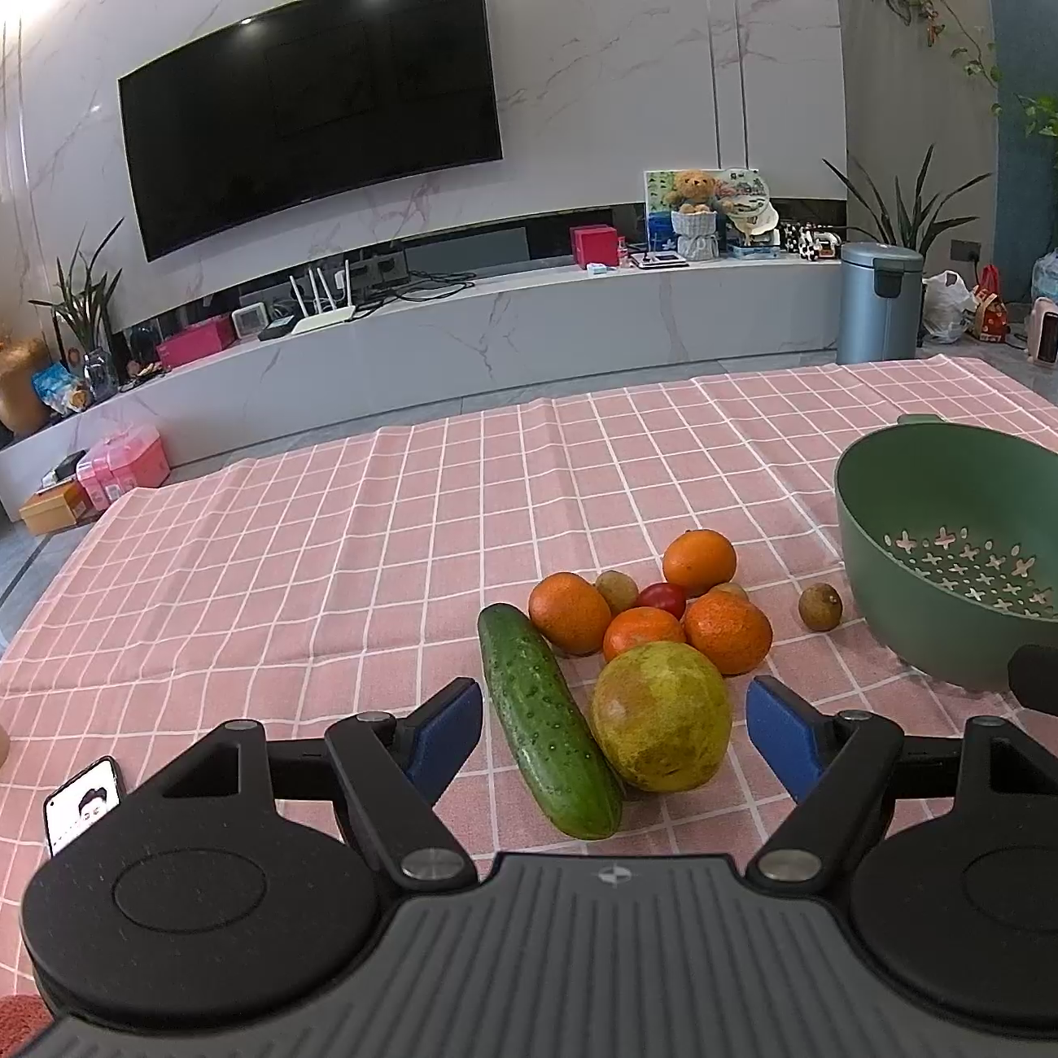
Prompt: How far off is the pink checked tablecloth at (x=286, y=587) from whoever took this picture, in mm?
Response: 415

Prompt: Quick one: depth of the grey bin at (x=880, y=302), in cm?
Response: 144.7

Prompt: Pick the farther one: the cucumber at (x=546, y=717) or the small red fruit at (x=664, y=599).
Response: small red fruit

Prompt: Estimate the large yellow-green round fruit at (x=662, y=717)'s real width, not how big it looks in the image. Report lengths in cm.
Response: 5.8

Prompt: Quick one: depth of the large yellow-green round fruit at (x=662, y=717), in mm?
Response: 235

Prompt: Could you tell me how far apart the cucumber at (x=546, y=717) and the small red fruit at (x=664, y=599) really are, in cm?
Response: 10.7

